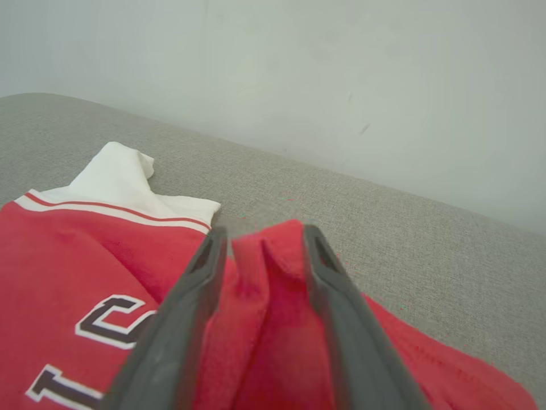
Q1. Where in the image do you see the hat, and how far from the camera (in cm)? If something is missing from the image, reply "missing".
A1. missing

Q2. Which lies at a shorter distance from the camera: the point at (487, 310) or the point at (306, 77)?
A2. the point at (487, 310)

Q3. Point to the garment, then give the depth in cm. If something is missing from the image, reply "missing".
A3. (50, 267), 15.3 cm

